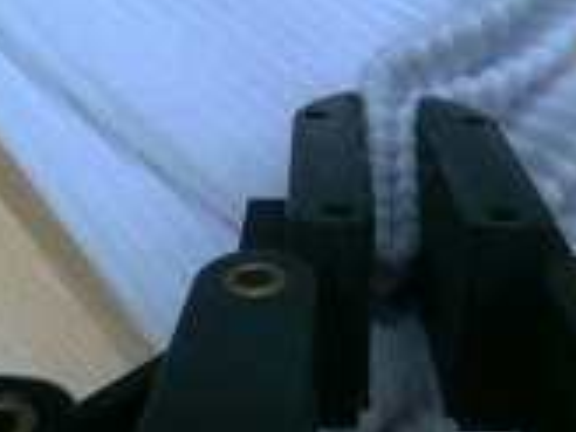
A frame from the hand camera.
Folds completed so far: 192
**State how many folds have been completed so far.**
192 folds

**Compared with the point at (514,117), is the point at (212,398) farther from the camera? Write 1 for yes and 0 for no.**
0

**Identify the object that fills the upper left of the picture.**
It is a white ribbed knit cloth.

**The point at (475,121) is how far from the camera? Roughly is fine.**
92 mm.

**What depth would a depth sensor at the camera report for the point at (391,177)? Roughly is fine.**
98 mm.

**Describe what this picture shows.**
A black robot gripper holds a fold of white ribbed knit fabric lying on a light wooden surface.

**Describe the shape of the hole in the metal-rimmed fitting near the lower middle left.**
Round

